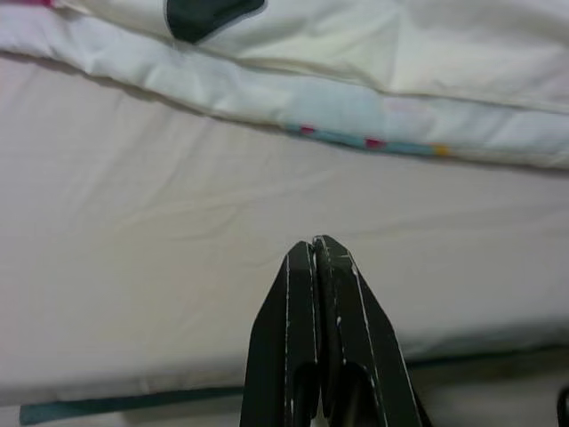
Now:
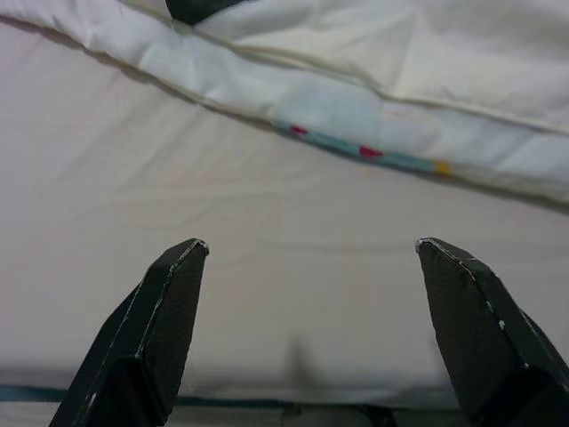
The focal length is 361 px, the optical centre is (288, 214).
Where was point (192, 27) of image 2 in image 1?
[194, 44]
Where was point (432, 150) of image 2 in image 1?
[430, 136]
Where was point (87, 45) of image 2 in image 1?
[88, 71]
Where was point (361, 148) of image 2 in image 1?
[366, 140]
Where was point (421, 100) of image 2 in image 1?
[416, 91]
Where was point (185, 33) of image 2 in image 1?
[187, 50]
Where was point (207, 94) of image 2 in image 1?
[215, 106]
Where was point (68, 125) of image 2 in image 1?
[83, 151]
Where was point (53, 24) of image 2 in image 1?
[51, 54]
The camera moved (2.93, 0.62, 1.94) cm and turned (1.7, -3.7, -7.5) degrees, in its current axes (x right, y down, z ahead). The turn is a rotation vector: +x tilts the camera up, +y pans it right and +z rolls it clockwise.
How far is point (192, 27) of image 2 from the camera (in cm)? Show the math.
In image 1: (194, 44)
Lens distortion: small
Corrected for the turn = (194, 44) rotated by (-1.7, 3.7, 7.5) degrees = (241, 50)
Parallax in x = 241 - 192 = 49 px
Pixels from centre = 241 - 288 = -47 px
Depth = (focal length · move right - pixels from centre · move ahead) / parallax = (361 · 2.93 - (-47) · 1.94) / 49 = (1057.73 - (-91.18)) / 49 = 1148.91 / 49 = 23.4 cm
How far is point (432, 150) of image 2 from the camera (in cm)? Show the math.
In image 1: (430, 136)
Lens distortion: small
Corrected for the turn = (430, 136) rotated by (-1.7, 3.7, 7.5) degrees = (465, 166)
Parallax in x = 465 - 432 = 33 px
Pixels from centre = 465 - 288 = 177 px
Depth = (focal length · move right - pixels from centre · move ahead) / parallax = (361 · 2.93 - 177 · 1.94) / 33 = (1057.73 - 343.38) / 33 = 714.35 / 33 = 21.6 cm
